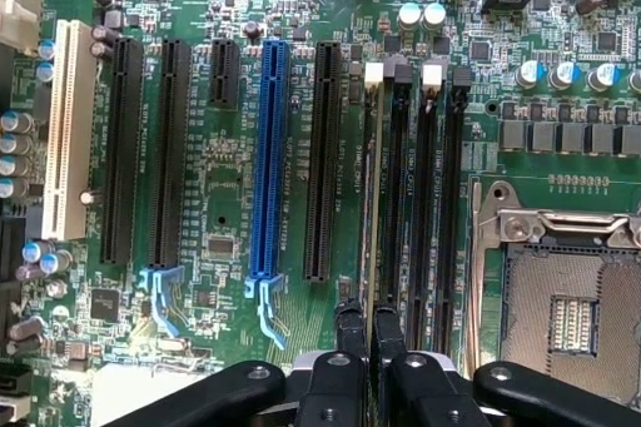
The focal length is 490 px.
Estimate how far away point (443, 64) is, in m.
0.185
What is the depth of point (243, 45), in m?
0.198
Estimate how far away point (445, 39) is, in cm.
18.8
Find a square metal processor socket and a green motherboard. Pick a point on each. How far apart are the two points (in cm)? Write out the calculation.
Square metal processor socket: at (577, 317), depth ≈ 17.9 cm
Green motherboard: at (227, 209), depth ≈ 19.6 cm
Gap in the image plane ≈ 13.7 cm
Depth gap = 19.6 - 17.9 = 1.7 cm
Distance = √(gap in the image plane² + depth gap²) = √(13.7² + 1.7²) = 13.8 cm
